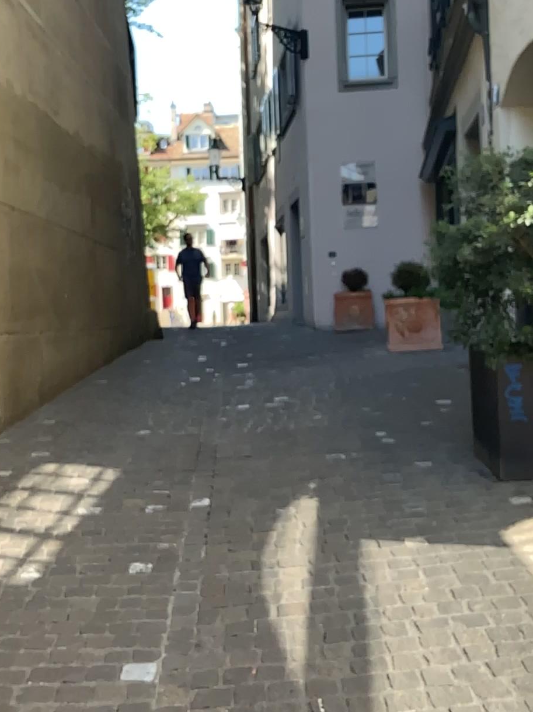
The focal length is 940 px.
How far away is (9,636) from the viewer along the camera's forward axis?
312cm

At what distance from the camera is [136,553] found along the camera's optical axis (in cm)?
386

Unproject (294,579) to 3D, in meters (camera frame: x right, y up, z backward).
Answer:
(0.10, -0.82, -3.51)

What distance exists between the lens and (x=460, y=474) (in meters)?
4.60

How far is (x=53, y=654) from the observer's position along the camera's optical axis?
3.00 metres

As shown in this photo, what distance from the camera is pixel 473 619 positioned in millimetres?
3051

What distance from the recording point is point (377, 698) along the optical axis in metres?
2.63

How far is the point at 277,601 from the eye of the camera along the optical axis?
10.9ft

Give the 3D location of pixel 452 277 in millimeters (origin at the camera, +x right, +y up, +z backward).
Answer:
(950, 402, -4797)

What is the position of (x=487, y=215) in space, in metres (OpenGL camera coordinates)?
(1.09, 0.69, -4.63)

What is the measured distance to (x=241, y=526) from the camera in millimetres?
4134

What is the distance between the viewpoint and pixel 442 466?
15.6 ft
